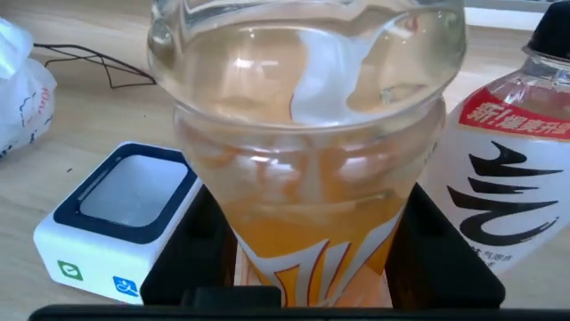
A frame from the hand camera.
Judging from the image, how far is point [532, 302] from point [13, 287], in inches? Tell me briefly.
Answer: The Euclidean distance from point [532, 302] to point [13, 287] measures 16.6 in.
Estimate the distance between the camera and point [511, 293]. Answer in inches. Tell me briefly.
Answer: The camera sees point [511, 293] at a depth of 9.5 in.
which one closer to camera, point [532, 302] or point [85, 137]? Answer in a sentence.
Answer: Between point [532, 302] and point [85, 137], the one more in the foreground is point [532, 302].
What distance separates point [85, 292] from the camera, in inches? Tell me briefly.
Answer: In camera coordinates, point [85, 292] has a depth of 9.0 in.
Measure the straight-line distance from point [26, 271] to point [85, 292]. Answer in inches. Answer in a sentence.
Answer: The segment joining point [26, 271] and point [85, 292] has a length of 2.4 in.
Which is the more distant of point [30, 201] and point [13, 287]? Answer in a sentence.
Answer: Given point [30, 201] and point [13, 287], the farther one from the lens is point [30, 201].
Need depth of point [26, 271] from the camera. Answer in inches. Tell me briefly.
Answer: Point [26, 271] sits 9.6 in from the camera.
how far between point [85, 137] and point [30, 201]
Answer in inches. Tell me briefly.
Answer: The straight-line distance between point [85, 137] and point [30, 201] is 4.9 in.
